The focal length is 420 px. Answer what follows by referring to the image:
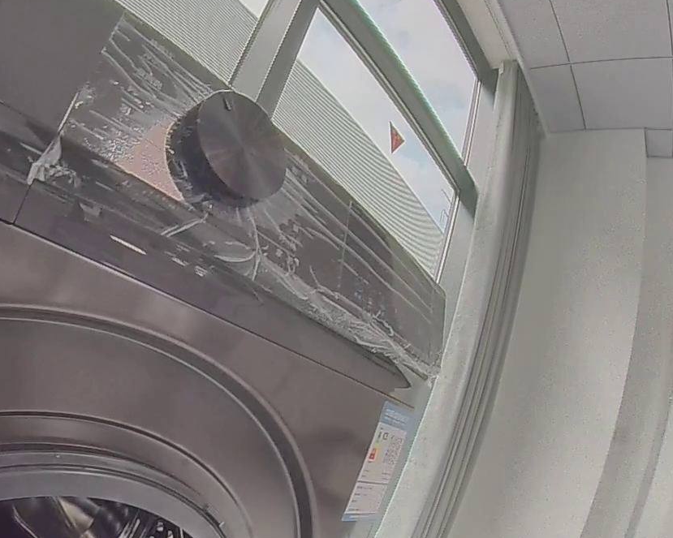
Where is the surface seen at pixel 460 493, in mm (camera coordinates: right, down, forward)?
(747, 1217, 2166)

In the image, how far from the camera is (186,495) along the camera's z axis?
7.91 inches

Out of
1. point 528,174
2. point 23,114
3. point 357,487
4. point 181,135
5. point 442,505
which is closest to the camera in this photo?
point 23,114

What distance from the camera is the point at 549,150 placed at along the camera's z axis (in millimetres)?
2866

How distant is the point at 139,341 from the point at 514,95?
2.747 meters

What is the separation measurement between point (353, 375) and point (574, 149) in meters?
3.081

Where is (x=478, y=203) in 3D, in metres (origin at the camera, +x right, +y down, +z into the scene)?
(0.748, -0.351, 2.249)

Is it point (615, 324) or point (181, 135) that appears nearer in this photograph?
point (181, 135)

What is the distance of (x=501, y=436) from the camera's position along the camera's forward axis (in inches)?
89.06

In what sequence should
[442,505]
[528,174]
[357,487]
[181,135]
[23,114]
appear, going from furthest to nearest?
[528,174] → [442,505] → [357,487] → [181,135] → [23,114]

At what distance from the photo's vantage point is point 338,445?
30.3cm

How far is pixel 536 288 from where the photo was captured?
253.9cm

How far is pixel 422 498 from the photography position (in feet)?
5.622

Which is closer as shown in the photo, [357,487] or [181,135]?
[181,135]

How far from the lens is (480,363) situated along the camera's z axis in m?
2.081

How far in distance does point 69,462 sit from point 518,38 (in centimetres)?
283.4

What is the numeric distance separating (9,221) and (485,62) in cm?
294.8

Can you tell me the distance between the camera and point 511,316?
2.474 m

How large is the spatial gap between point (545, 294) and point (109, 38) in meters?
2.710

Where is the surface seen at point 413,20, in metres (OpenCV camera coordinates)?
(0.407, -1.185, 1.939)

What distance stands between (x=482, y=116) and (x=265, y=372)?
2.634 meters

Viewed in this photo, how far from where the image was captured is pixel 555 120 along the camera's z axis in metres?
2.804
